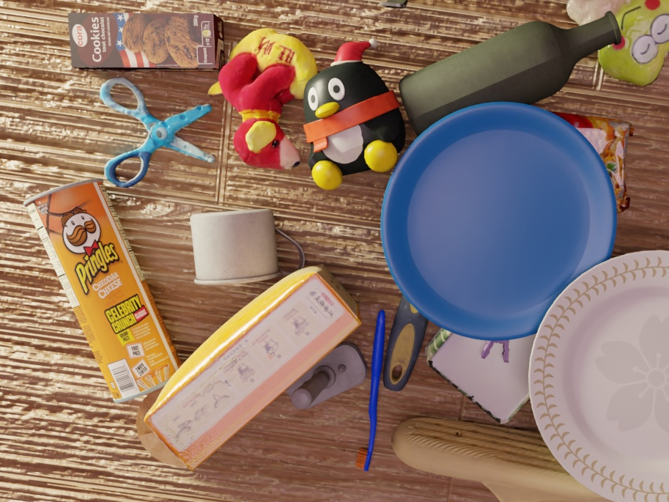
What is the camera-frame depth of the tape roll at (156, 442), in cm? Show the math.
Edge pixels: (155, 390), (181, 468)
Physical size parallel to the image plane ≈ 8.8 cm
Size in pixels = √((181 - 155)² + (468 - 390)²) = 82 px
Focal length ≈ 670 px
Depth = focal length × physical size / size in pixels = 670 × 8.8 / 82 = 71.9 cm
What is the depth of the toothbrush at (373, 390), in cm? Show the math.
Edge pixels: (384, 312), (363, 470)
Physical size parallel to the image plane ≈ 17.3 cm
Size in pixels = √((384 - 363)² + (470 - 312)²) = 159 px
Depth = focal length × physical size / size in pixels = 670 × 17.3 / 159 = 72.9 cm
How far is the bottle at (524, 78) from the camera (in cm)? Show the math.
Edge pixels: (408, 116), (618, 24)
Physical size parallel to the image plane ≈ 21.8 cm
Size in pixels = √((618 - 408)² + (116 - 24)²) = 229 px
Depth = focal length × physical size / size in pixels = 670 × 21.8 / 229 = 63.8 cm
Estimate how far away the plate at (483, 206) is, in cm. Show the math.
Edge pixels: (380, 221), (615, 221)
Physical size parallel to the image plane ≈ 22.4 cm
Size in pixels = 615 - 380 = 235 px
Depth = focal length × physical size / size in pixels = 670 × 22.4 / 235 = 63.9 cm
